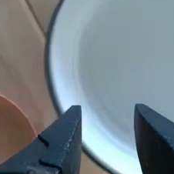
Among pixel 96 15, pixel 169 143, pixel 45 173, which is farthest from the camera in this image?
pixel 96 15

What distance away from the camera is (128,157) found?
17.1 cm

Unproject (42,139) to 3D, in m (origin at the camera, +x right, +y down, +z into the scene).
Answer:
(-0.013, 0.015, 0.073)

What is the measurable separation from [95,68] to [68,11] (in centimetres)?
4.9

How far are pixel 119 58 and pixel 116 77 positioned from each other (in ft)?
0.055

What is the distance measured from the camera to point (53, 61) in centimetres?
17.2

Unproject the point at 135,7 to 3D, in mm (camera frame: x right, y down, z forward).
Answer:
(42, -69, 213)

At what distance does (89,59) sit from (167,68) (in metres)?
0.070

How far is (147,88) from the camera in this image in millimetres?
207

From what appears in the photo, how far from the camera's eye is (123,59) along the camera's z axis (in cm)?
20.7

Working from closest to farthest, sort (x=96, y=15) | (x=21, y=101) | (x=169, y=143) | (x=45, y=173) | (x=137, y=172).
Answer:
(x=45, y=173) → (x=169, y=143) → (x=137, y=172) → (x=96, y=15) → (x=21, y=101)

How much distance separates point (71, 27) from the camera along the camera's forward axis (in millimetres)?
185

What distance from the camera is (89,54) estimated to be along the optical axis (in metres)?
0.196

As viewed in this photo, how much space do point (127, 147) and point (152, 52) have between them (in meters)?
0.086

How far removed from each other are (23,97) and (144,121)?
0.920 ft

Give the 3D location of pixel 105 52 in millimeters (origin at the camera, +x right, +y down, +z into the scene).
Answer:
(15, -29, 204)

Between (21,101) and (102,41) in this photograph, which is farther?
(21,101)

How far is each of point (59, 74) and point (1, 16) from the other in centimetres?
24.1

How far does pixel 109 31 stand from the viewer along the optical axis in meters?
0.206

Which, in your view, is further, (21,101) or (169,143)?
(21,101)

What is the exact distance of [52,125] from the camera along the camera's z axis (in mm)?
84

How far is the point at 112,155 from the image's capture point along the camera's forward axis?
0.167m

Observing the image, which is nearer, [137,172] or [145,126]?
[145,126]
